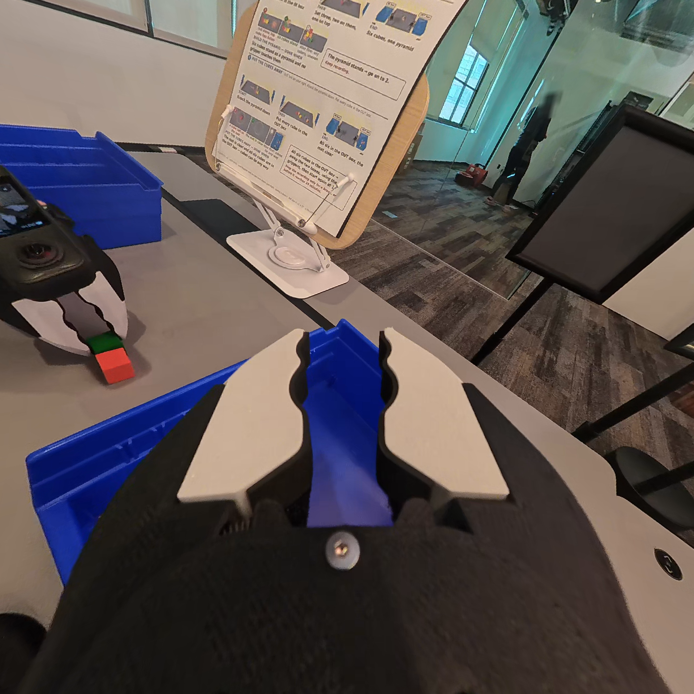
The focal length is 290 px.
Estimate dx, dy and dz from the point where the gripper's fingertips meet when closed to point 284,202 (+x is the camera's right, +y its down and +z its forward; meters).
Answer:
(-0.093, -0.212, 0.294)

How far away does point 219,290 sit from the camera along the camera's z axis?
0.476 meters

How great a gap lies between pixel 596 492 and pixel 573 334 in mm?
2591

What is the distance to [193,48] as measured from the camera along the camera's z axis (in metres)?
2.435

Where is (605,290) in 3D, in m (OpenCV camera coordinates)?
(0.603, -0.132, 0.678)

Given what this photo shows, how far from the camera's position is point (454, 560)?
4.9 centimetres

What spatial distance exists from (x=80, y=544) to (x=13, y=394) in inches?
7.84

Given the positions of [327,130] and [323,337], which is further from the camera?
[327,130]

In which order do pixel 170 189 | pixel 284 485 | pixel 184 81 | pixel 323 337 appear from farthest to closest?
pixel 184 81
pixel 170 189
pixel 323 337
pixel 284 485

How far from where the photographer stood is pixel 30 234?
0.197 metres

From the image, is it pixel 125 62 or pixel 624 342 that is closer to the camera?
pixel 125 62

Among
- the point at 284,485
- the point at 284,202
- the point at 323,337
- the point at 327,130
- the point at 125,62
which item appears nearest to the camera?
the point at 284,485

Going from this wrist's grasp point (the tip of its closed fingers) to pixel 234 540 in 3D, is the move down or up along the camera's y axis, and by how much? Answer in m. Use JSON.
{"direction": "down", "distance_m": 0.041}

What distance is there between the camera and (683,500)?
4.434 feet

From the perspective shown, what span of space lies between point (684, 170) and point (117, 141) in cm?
343.8

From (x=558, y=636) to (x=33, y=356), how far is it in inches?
18.19

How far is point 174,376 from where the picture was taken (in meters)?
0.349

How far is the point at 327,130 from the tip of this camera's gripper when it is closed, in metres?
0.382

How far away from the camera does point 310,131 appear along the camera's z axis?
1.333 feet

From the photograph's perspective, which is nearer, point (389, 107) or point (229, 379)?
point (229, 379)

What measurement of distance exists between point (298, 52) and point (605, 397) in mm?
2442

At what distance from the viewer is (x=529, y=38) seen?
16.098 feet

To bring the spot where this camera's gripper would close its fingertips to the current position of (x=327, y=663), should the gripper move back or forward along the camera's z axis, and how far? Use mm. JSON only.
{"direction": "back", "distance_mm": 107}

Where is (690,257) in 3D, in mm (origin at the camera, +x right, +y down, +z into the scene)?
(3117, -815, 2642)

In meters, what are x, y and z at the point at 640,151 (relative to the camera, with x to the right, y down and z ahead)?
(0.533, -0.354, 0.529)

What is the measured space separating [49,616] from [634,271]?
99.8cm

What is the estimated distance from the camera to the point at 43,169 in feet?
1.603
